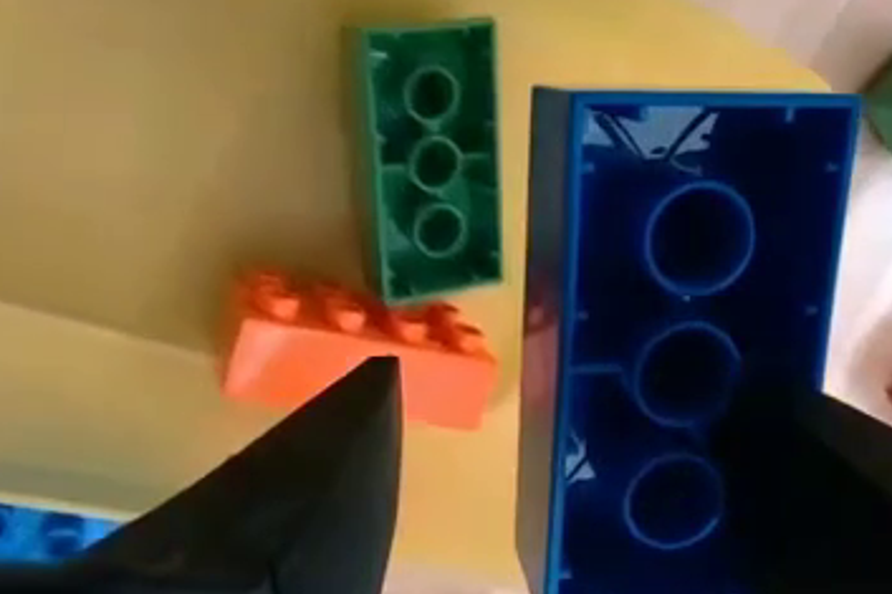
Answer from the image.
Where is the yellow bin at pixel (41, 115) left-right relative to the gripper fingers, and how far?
Left 4.1 inches
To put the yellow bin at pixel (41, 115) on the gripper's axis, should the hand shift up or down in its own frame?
Up
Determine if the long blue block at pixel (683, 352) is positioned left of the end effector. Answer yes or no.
No
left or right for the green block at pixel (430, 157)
Left
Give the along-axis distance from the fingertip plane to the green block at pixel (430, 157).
3.7 inches
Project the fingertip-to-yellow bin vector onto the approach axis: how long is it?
3.2 inches
